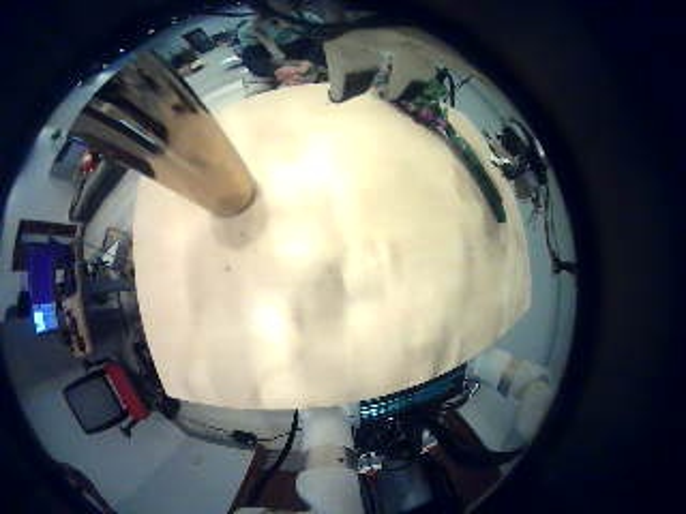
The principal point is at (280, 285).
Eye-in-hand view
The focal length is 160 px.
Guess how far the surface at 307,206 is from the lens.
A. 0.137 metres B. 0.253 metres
B
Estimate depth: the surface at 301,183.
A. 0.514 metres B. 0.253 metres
B
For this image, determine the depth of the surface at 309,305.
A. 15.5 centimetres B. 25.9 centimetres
B
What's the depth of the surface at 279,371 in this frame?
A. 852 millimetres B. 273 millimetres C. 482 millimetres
B
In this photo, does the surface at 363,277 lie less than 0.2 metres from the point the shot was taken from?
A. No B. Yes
A
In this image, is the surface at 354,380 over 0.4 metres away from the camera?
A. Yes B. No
B
